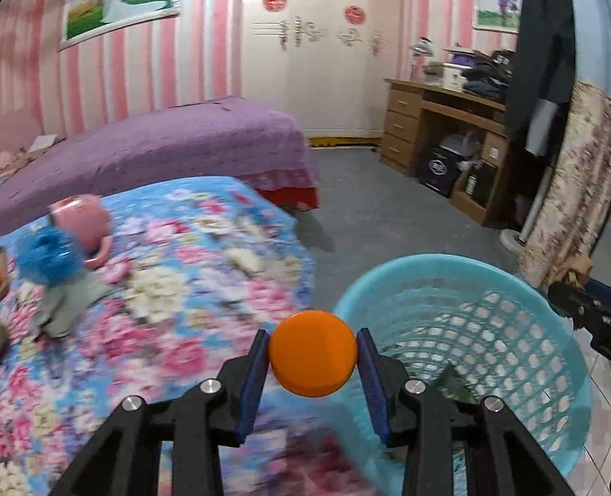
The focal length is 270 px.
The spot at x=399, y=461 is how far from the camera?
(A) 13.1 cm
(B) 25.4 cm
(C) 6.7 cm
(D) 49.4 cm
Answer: B
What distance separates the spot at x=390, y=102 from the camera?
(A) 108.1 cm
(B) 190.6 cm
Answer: B
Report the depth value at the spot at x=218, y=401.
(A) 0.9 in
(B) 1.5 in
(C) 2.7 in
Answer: C
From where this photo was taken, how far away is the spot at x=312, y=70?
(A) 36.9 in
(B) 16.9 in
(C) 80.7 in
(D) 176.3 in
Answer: C
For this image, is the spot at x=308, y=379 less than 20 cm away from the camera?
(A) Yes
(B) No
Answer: A
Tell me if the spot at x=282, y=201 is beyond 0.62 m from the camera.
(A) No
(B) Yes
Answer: B
